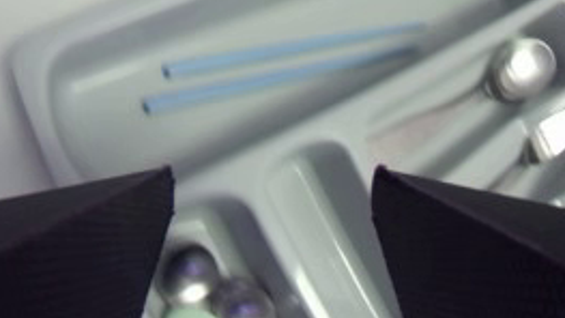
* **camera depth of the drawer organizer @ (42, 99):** 18 centimetres
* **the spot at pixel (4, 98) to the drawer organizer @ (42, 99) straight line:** 4 centimetres
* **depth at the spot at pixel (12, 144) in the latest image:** 20 centimetres
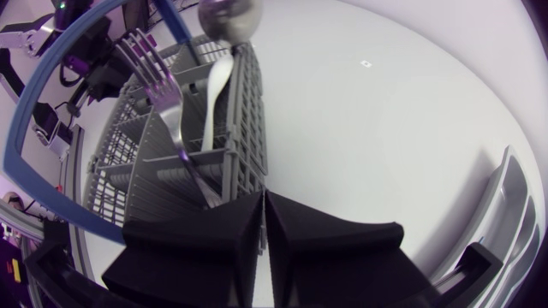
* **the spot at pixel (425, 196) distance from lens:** 16 centimetres
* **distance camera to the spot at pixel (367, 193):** 19 centimetres
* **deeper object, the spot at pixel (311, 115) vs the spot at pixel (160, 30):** The spot at pixel (160, 30)
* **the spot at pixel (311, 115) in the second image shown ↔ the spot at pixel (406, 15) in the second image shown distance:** 45 centimetres
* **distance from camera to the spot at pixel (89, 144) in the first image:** 21 centimetres
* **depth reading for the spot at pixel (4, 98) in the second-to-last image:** 20 centimetres
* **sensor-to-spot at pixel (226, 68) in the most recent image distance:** 17 centimetres
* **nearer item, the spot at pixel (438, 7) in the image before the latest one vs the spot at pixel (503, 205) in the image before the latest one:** The spot at pixel (503, 205) in the image before the latest one
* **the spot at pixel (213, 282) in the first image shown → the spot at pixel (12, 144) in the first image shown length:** 11 centimetres
